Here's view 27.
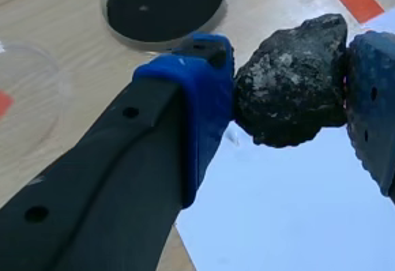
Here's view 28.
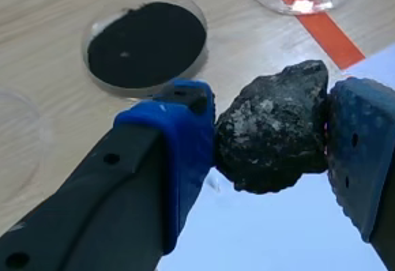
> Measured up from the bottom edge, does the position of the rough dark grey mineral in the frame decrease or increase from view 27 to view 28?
decrease
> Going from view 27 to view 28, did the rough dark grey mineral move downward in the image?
yes
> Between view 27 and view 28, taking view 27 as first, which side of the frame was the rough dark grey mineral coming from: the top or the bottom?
the top
